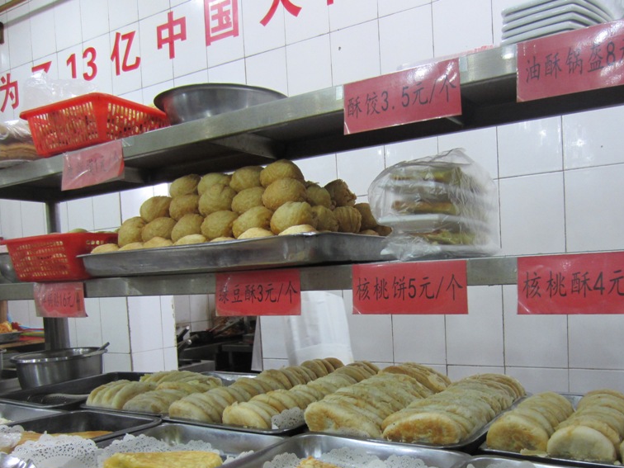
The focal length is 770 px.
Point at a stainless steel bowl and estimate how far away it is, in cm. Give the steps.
Position in the image: (210, 101)
Edges: (154, 104), (285, 96)
Span in the image = sqrt((285 - 154)^2 + (104 - 96)^2) = 131 px
Real span ≈ 25.0 cm
Depth = focal length * real span / span in the image = 770 * 25.0 / 131 = 146.9 cm
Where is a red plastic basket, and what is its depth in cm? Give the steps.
Position in the image: (89, 122)
Edges: (30, 127), (163, 113)
Span in the image = sqrt((163 - 30)^2 + (127 - 113)^2) = 134 px
Real span ≈ 28.8 cm
Depth = focal length * real span / span in the image = 770 * 28.8 / 134 = 165.5 cm
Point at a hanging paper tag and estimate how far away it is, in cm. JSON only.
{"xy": [599, 56], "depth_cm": 104.8}
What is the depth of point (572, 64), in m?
1.070
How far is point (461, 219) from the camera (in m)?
1.287
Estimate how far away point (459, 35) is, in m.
2.300
